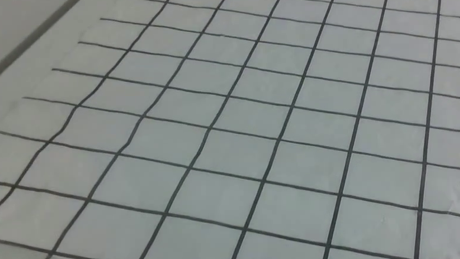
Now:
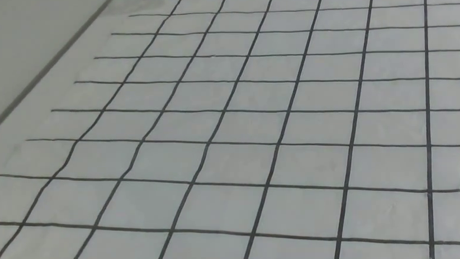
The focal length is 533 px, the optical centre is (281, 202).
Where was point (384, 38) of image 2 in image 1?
[394, 43]
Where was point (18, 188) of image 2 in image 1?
[13, 148]
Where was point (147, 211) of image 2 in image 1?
[142, 191]
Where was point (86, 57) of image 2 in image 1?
[92, 16]
